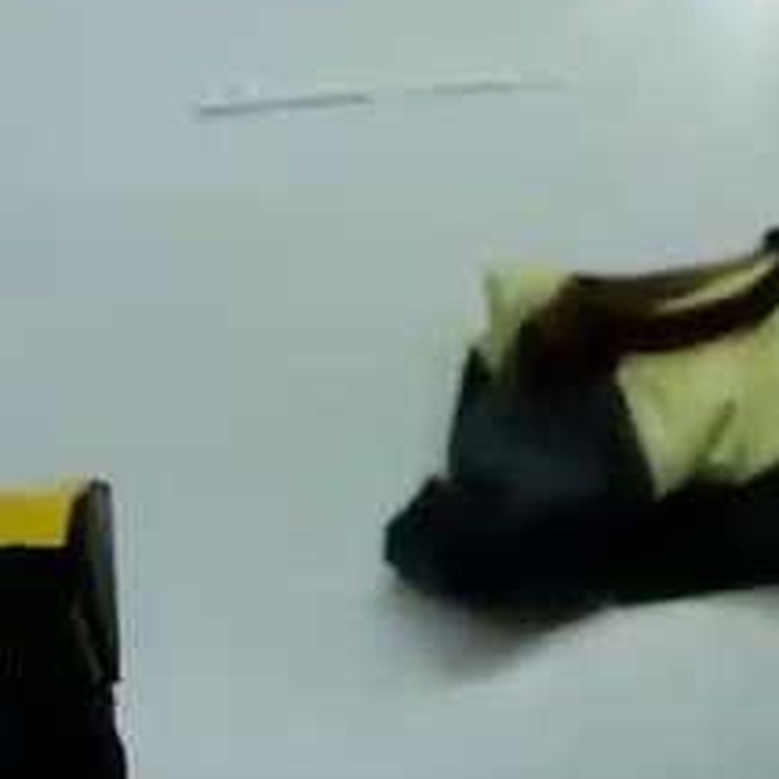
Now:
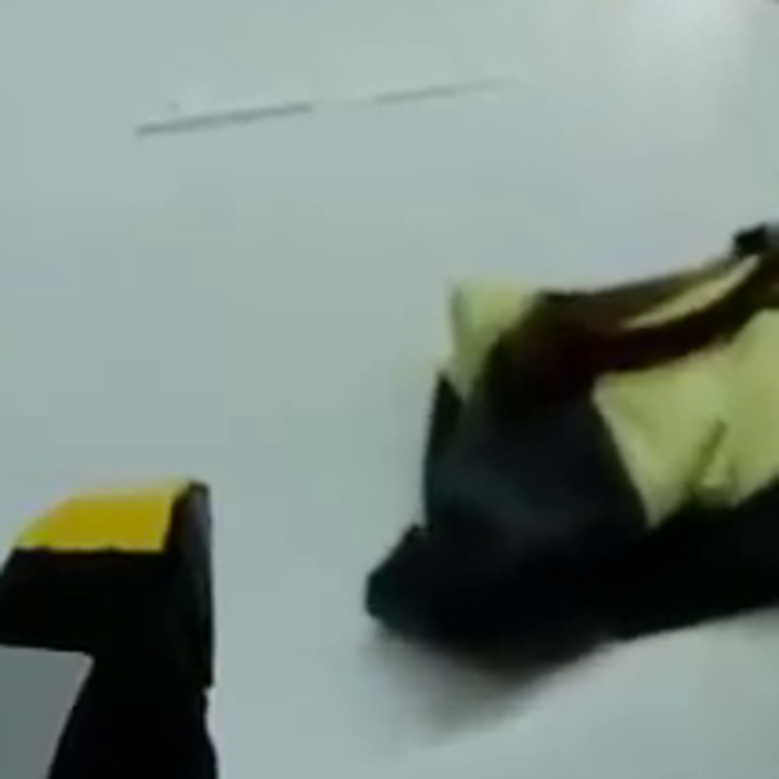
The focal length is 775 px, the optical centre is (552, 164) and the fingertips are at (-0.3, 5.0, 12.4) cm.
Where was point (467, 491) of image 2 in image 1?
[489, 456]
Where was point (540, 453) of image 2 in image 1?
[562, 424]
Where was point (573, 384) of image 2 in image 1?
[598, 362]
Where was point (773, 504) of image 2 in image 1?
[776, 485]
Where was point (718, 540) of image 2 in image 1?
[725, 516]
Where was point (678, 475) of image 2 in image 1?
[688, 451]
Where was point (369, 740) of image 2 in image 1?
[379, 685]
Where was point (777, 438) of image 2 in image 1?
out of view
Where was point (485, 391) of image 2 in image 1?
[516, 364]
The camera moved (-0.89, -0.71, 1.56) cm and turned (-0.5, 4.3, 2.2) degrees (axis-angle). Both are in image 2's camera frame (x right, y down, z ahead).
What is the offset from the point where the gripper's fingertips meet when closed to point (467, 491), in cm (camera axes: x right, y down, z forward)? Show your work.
Match in image 1: (489, 456)
Lens distortion: too large to triangulate
Estimated depth ~ 21.1 cm
Right of the camera ~ -2.5 cm
Down from the camera ~ 9.6 cm
From the fingertips = (right, down, depth) - fingertips = (-2.5, 9.6, 21.1) - (-0.3, 5.0, 12.4) = (-2.2, 4.6, 8.7) cm
Is that point where the fingertips would close? no
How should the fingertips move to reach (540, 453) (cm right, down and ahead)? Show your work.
Match in image 1: (562, 424)
Lens distortion: too large to triangulate
Estimated depth ~ 23.1 cm
Right of the camera ~ -0.4 cm
Down from the camera ~ 9.1 cm
From the fingertips = (right, down, depth) - fingertips = (-0.4, 9.1, 23.1) - (-0.3, 5.0, 12.4) = (-0.1, 4.1, 10.7) cm
Is that point where the fingertips would close? no
